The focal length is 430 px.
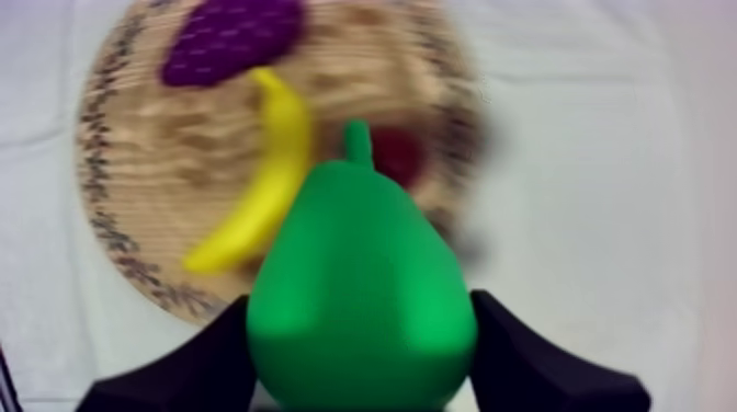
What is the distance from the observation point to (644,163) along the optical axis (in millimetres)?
330

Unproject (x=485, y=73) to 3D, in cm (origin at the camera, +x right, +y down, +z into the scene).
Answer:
(8.0, -10.2, 30.7)

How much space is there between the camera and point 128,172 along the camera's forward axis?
0.27 meters

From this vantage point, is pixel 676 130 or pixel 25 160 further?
pixel 676 130

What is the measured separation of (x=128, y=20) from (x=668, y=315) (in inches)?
21.35

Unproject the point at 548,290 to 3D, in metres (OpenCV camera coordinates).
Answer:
(0.135, 0.067, 0.320)

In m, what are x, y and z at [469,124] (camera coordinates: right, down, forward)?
(0.063, -0.059, 0.295)

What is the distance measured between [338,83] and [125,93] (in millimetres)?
161

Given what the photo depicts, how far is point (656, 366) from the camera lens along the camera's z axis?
0.34 meters

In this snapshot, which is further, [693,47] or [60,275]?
[693,47]

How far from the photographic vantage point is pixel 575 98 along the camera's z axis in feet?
1.04

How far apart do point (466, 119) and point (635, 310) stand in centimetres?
23.7

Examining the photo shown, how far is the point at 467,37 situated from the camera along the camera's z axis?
305 millimetres

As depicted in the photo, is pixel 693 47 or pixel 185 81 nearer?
pixel 185 81

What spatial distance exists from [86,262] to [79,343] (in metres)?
0.07

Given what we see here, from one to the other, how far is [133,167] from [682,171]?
47.6 cm

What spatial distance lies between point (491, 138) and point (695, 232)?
0.808 feet

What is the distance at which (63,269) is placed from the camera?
265 millimetres

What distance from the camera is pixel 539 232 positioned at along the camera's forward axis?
1.040 feet

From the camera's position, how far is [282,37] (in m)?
0.26

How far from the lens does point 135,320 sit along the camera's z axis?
0.27m
